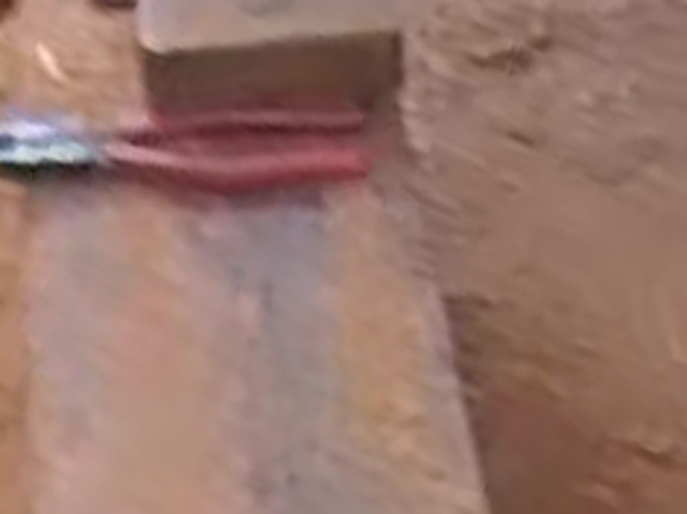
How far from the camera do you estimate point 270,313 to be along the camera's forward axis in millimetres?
869

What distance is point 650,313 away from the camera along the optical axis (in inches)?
66.42

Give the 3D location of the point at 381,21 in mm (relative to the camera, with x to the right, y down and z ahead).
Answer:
(19, -114, 981)

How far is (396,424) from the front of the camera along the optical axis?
82.8 centimetres

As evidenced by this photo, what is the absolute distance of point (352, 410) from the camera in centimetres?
83.7

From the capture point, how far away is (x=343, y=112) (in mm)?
944

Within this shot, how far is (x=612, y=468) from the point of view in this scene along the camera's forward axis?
5.143ft

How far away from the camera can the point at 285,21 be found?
95.7 cm

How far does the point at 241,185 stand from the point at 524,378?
713mm

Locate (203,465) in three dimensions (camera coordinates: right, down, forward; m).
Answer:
(-0.056, 0.084, 0.828)

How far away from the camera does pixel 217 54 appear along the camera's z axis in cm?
94.7

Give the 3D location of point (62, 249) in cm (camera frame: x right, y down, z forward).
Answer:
(-12.1, -0.3, 90.1)

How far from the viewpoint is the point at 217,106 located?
0.947 meters
